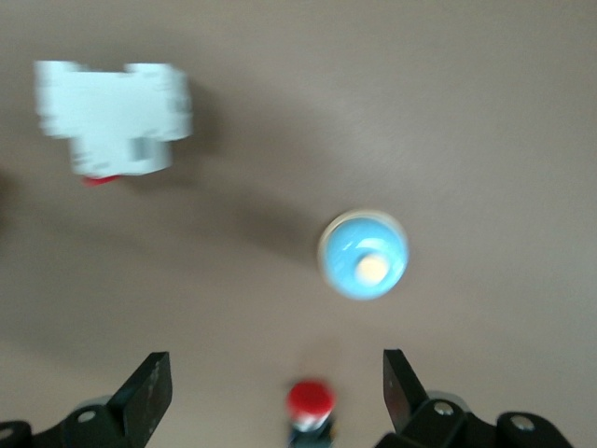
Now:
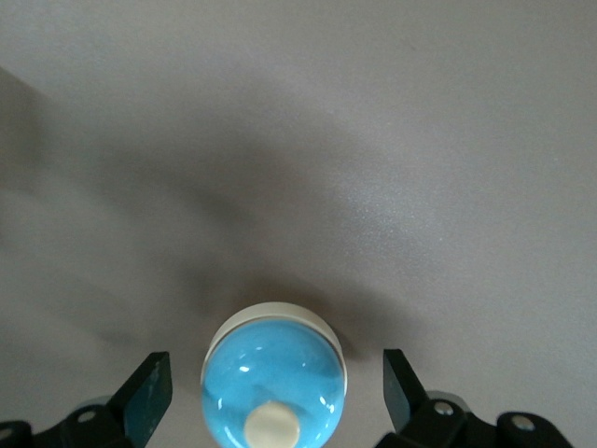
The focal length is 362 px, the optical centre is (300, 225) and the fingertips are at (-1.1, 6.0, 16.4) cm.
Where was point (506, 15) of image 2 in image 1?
[498, 21]
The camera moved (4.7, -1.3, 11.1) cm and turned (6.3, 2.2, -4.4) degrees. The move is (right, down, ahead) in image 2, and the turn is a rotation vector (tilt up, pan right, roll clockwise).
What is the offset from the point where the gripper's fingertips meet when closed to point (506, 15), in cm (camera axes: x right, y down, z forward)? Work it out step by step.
Same point in image 1: (498, 21)
Lens distortion: small
With the camera's turn undone = (498, 21) rotated by (-6.3, -2.2, 4.4) degrees = (483, 88)
Parallax in y = 88 - 15 = 73 px
Pixels from centre = 88 - 225 = -137 px
Depth = (focal length · move down - pixels from centre · move ahead) / parallax = (362 · (-1.3) - (-137) · 11.1) / 73 = (-470.6 - (-1520.7)) / 73 = 1050.1 / 73 = 14.4 cm
Right of the camera ≈ 8.3 cm
Down from the camera ≈ -8.5 cm
Offset = (right, down, depth) - fingertips = (8.3, -8.5, 14.4) - (-1.1, 6.0, 16.4) = (9.4, -14.5, -2.0) cm
Would closing now pinch that exact spot? no
